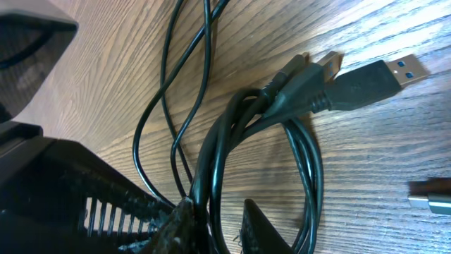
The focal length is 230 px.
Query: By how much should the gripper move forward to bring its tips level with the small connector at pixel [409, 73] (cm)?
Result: 3.0 cm
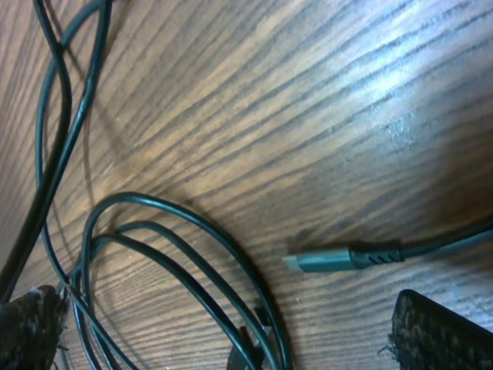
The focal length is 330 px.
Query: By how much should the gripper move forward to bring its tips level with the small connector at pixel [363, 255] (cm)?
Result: 2.2 cm
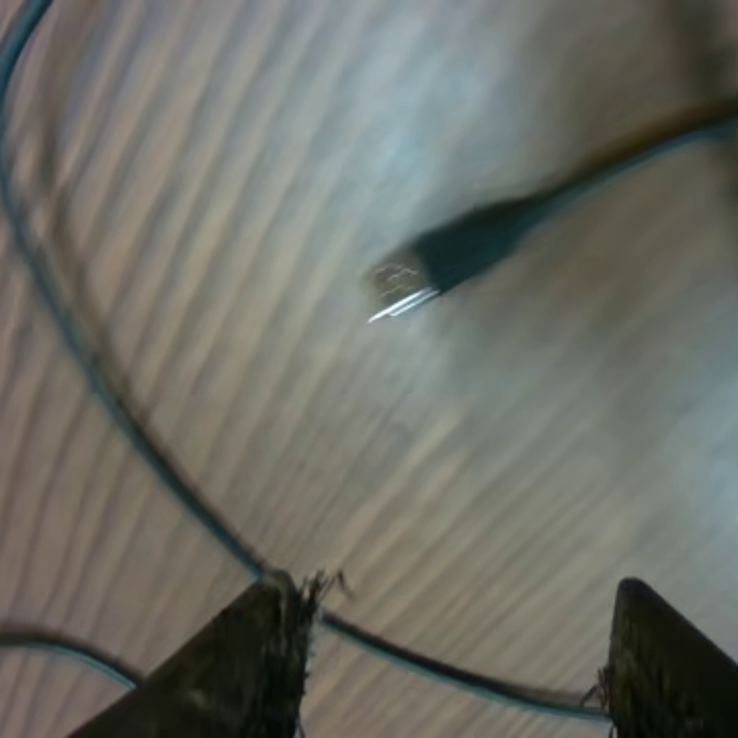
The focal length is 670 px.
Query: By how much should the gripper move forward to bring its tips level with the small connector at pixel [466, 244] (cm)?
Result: 8.8 cm
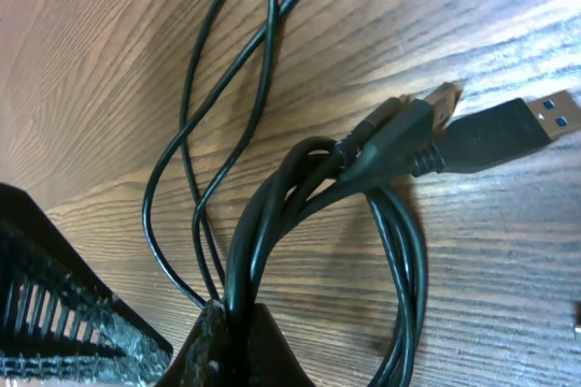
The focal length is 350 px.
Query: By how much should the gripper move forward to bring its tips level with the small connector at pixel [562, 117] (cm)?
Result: 3.0 cm
